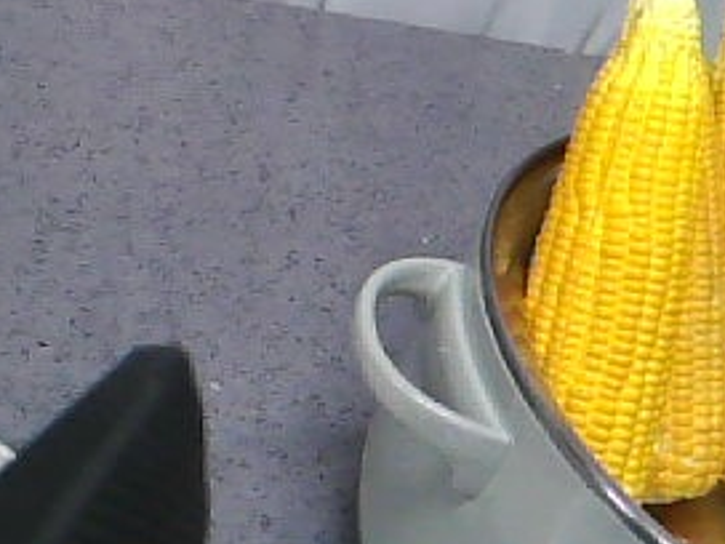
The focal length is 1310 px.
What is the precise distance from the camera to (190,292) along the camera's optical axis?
1.792ft

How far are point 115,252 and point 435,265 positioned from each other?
0.19m

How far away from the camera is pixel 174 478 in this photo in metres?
0.11

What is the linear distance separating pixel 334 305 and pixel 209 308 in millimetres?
55

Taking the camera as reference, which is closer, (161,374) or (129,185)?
(161,374)

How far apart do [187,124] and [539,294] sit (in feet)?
0.89

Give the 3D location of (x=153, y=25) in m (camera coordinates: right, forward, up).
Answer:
(-0.108, 0.690, 0.128)

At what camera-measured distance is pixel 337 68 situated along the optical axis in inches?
28.26

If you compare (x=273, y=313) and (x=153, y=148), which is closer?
(x=273, y=313)

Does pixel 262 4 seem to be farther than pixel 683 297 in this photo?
Yes

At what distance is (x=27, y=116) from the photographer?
59.8 cm

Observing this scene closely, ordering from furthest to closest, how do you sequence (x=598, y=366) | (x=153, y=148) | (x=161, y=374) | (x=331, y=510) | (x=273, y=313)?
(x=153, y=148), (x=273, y=313), (x=331, y=510), (x=598, y=366), (x=161, y=374)

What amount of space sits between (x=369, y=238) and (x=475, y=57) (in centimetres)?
21.6

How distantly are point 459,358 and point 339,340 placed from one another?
0.548ft

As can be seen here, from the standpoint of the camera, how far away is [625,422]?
403 millimetres

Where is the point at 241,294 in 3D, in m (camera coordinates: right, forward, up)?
(-0.049, 0.554, -0.009)

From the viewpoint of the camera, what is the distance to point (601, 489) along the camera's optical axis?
350 mm

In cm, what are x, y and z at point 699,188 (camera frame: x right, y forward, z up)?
(10.7, 41.0, 2.6)

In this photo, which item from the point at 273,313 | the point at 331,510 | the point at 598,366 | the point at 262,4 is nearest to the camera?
the point at 598,366

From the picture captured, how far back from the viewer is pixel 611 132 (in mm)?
404

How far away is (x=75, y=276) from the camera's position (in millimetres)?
533

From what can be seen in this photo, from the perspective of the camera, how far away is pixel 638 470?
0.41 metres

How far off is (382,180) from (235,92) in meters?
0.09
